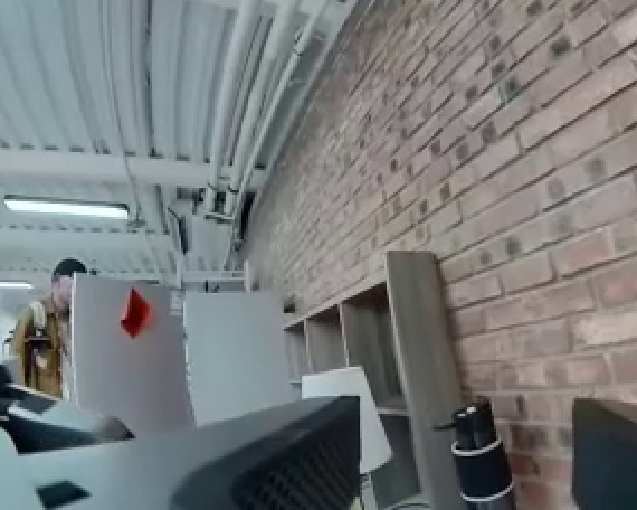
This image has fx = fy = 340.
Work out how far the spot at pixel (273, 215) is from the camera's viewpoint. Round it.

98 in

What's the camera depth reading for the spot at pixel (410, 309)? Round it.

26 in

Tell me how far into the scene the spot at pixel (407, 298) sits, measured from the camera. Round it.

26 in

How far off is the spot at pixel (459, 280) from whoever took this picture? Round it.

26 in

How far away does the spot at pixel (537, 110) sit from the point where this was shot? Round it.

18 in

